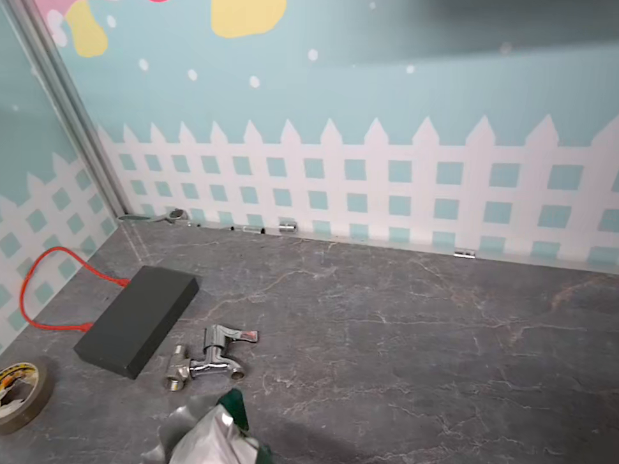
### For this image, determine the depth of the black box. No need to be exact. Don't use digits.
Fifty-six centimetres.

### Any idea how far the black box located at (119, 344) is from the metal tap located at (187, 367)? No need to be exact. Don't use digits.
Eleven centimetres.

